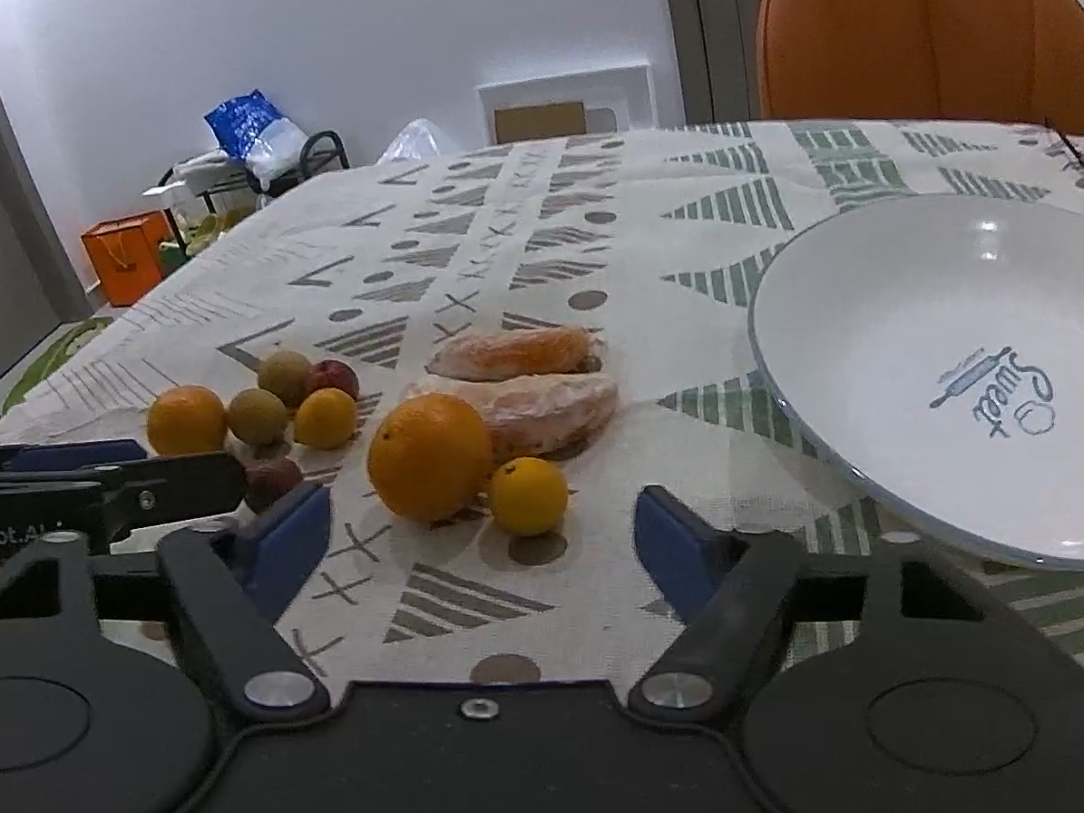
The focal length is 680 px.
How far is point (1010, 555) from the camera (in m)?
0.12
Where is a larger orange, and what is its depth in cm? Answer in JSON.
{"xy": [427, 460], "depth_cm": 20.8}
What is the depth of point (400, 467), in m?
0.21
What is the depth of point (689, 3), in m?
1.44
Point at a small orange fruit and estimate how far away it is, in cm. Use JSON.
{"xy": [186, 419], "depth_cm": 26.8}
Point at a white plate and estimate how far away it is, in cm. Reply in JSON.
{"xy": [987, 357], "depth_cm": 20.7}
